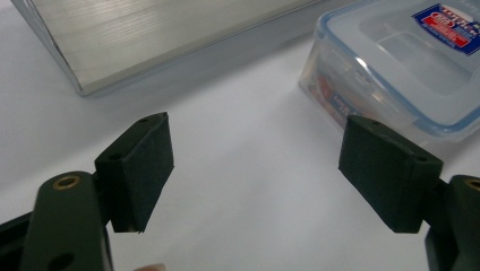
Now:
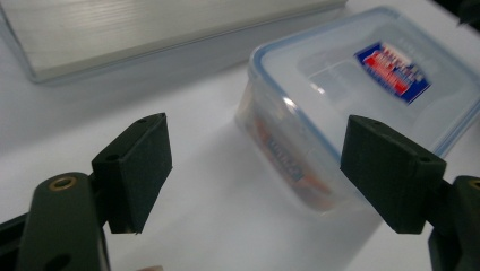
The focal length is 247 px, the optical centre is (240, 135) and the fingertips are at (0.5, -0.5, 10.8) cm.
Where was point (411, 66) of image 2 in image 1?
[472, 23]
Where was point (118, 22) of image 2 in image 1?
[145, 33]
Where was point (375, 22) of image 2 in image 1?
out of view
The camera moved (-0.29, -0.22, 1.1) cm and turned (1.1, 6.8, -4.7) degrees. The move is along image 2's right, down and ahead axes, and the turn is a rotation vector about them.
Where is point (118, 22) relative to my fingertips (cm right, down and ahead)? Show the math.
Match in image 1: (145, 33)
Lens distortion: small
With the camera's turn undone = (145, 33) rotated by (-1.1, -6.8, 4.7) degrees = (120, 24)
Parallax in x = 120 − 118 = 2 px, too small to triangulate
Estimated depth ≈ 21.5 cm
Right of the camera ≈ -10.7 cm
Down from the camera ≈ -10.1 cm
From the fingertips = (right, down, depth) − fingertips = (-10.7, -10.1, 21.5) − (0.5, -0.5, 10.8) = (-11.2, -9.6, 10.7) cm
Is that point where the fingertips would close? no
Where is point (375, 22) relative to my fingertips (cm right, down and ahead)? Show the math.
Match in image 1: out of view, so can't triangulate
Estimated depth ≈ 21.6 cm
Right of the camera ≈ 12.0 cm
Down from the camera ≈ -10.1 cm
From the fingertips = (right, down, depth) − fingertips = (12.0, -10.1, 21.6) − (0.5, -0.5, 10.8) = (11.5, -9.6, 10.8) cm
Is that point where the fingertips would close? no
